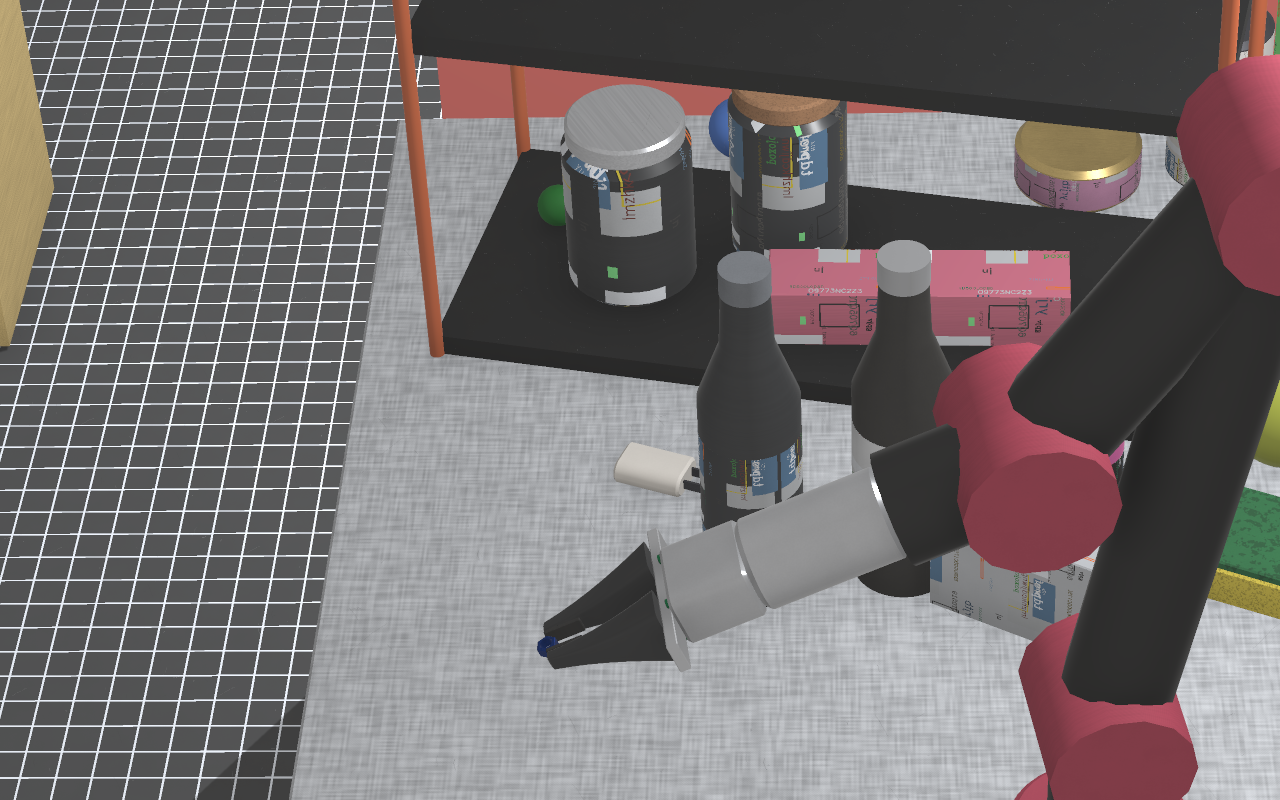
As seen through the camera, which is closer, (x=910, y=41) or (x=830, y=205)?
(x=910, y=41)

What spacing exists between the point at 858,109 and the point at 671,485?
742 mm

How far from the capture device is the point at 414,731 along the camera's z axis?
2.04 metres

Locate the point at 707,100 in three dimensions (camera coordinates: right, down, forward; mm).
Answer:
(54, -239, 2839)

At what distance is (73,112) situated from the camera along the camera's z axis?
3.70 m

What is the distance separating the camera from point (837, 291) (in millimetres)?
2241

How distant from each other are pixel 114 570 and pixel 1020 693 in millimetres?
1308

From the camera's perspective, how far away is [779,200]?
2279mm

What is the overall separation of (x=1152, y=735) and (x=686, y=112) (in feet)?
3.72

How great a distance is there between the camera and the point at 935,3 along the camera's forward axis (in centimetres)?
214.1

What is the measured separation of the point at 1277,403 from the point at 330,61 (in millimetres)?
1805

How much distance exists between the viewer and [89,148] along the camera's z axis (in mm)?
3650

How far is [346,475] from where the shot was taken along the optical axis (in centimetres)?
221.1

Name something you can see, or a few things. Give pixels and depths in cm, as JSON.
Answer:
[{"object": "plug", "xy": [656, 470], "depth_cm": 217.7}, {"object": "can", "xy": [1076, 165], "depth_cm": 236.6}]

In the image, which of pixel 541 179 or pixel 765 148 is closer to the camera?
pixel 765 148

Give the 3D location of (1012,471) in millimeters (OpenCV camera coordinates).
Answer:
(176, 34, 1688)

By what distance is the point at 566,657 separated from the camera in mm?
1764

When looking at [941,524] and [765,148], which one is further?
[765,148]
